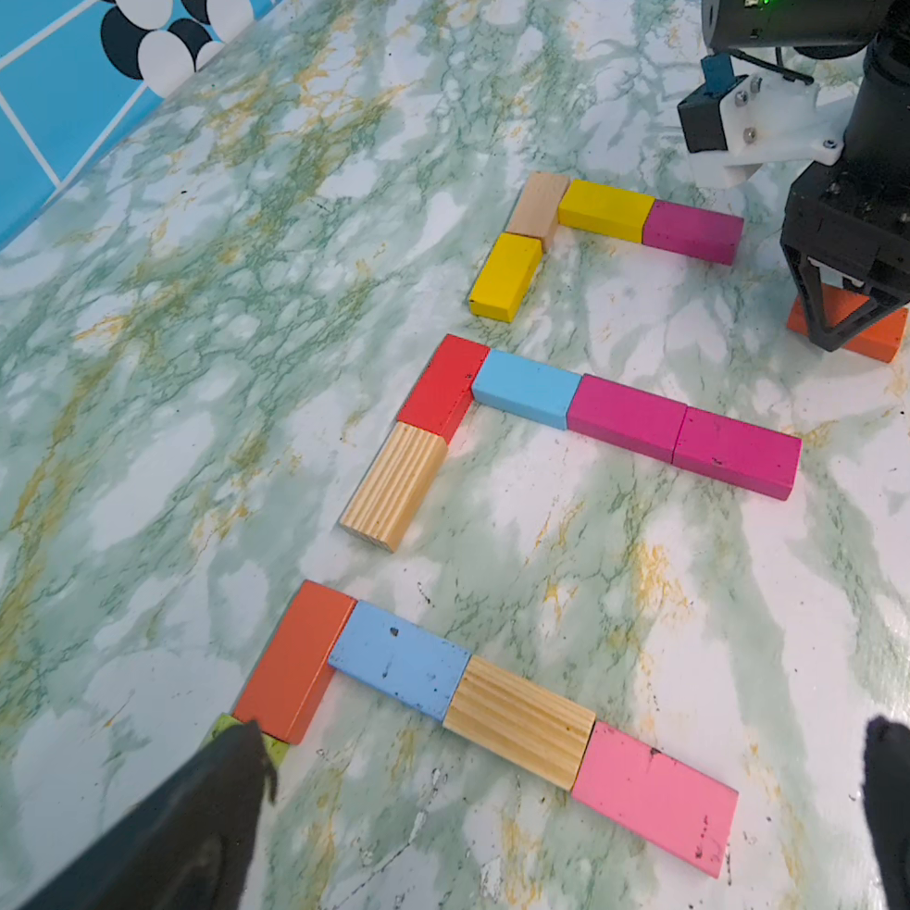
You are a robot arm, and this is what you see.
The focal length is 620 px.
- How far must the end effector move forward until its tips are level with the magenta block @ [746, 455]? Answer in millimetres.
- 209 mm
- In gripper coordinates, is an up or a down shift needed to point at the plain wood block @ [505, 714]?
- Down
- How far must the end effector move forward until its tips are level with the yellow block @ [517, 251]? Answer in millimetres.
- 341 mm
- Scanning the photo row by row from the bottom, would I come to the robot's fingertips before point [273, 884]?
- No
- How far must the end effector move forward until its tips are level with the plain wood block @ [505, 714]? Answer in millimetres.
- 118 mm
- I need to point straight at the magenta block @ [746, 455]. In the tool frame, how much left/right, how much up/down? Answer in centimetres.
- Right: 10.0 cm; down: 7.7 cm
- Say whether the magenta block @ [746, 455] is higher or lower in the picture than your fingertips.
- Higher
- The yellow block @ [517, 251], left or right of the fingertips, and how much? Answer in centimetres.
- Left: 2.0 cm
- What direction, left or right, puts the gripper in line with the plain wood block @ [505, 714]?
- Left
